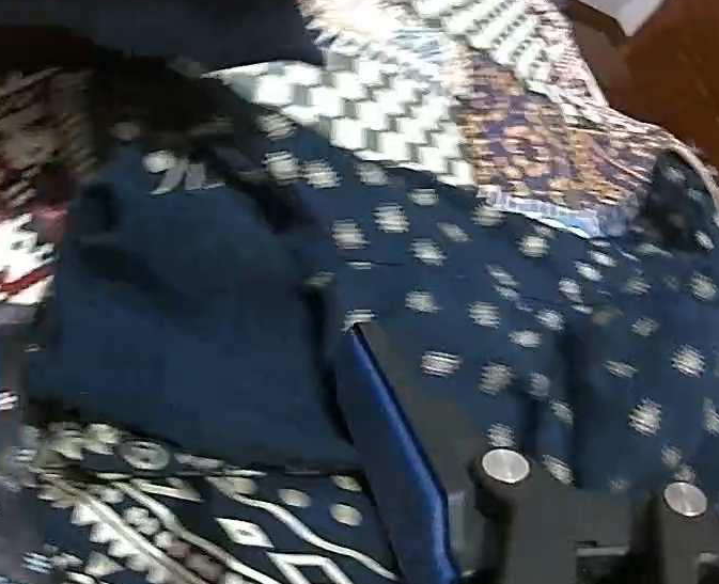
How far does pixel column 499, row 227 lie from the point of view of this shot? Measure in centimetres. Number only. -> 31.5
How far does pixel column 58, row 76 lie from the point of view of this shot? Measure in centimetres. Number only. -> 24.3
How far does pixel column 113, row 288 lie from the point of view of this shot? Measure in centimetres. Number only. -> 18.6
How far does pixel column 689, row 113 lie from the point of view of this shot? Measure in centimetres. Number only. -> 192.2
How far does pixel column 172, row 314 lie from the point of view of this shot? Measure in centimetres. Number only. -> 20.3
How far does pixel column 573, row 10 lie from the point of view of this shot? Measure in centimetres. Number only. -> 205.3
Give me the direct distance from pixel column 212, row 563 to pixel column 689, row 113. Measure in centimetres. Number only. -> 217.2
